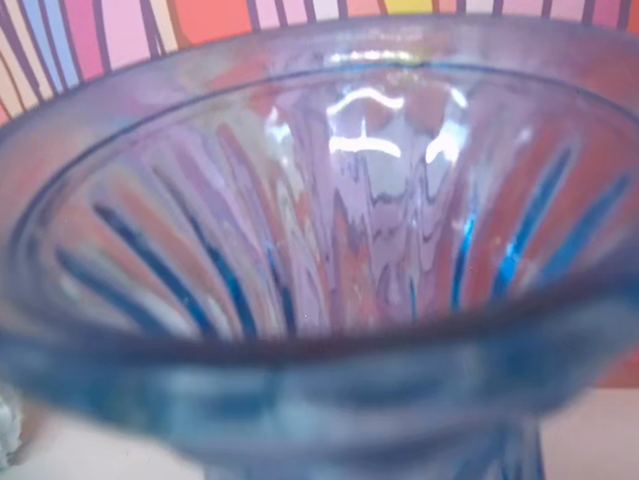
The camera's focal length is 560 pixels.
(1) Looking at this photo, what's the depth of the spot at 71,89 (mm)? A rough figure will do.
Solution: 244 millimeters
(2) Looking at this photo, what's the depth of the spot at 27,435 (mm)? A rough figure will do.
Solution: 353 millimeters
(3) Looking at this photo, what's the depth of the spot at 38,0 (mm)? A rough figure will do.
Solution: 312 millimeters
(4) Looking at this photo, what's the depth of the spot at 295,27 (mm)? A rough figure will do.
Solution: 260 millimeters
